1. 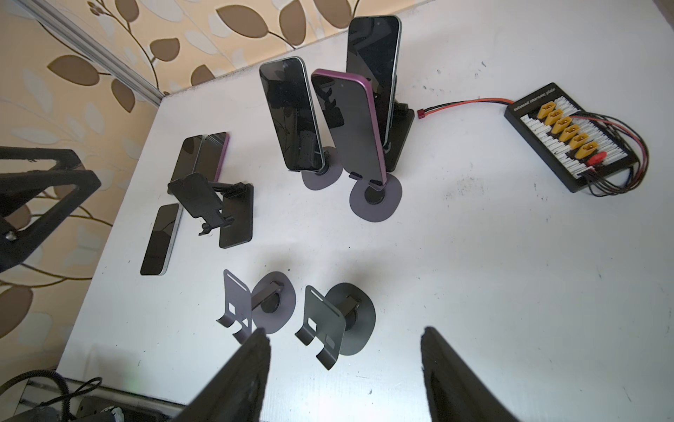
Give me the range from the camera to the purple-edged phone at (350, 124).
About 25.6 cm.
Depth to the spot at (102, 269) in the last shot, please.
That's 57.1 cm.
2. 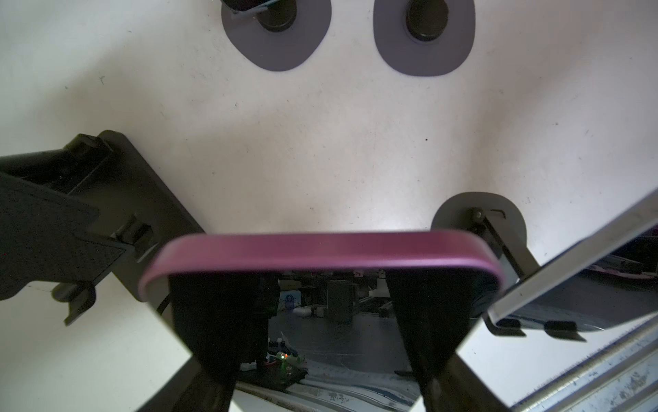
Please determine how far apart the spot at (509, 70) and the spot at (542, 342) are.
About 21.4 cm, straight-line.
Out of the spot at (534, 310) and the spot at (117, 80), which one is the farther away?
The spot at (117, 80) is farther.
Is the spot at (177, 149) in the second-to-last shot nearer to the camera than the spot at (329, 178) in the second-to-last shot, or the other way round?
The spot at (329, 178) in the second-to-last shot is the nearer one.
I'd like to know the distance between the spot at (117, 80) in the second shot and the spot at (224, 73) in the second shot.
The distance is about 8.5 cm.
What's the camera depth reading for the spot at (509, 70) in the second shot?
Estimated at 18.8 cm.
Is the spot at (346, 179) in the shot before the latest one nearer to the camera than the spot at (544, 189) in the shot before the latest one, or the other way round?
The spot at (544, 189) in the shot before the latest one is nearer.
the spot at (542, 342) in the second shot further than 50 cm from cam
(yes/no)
No
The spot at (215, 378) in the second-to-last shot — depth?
That's 6.9 cm.
